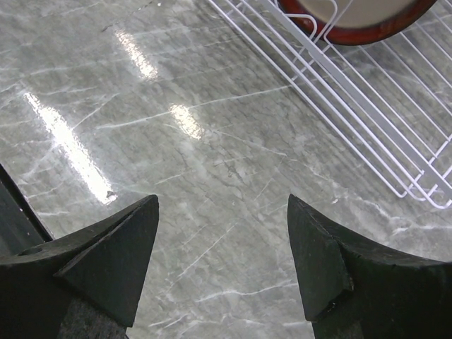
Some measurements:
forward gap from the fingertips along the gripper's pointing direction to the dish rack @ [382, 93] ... 23.2 centimetres.
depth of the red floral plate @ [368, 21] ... 29.7 centimetres.
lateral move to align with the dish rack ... 20.5 centimetres to the right.
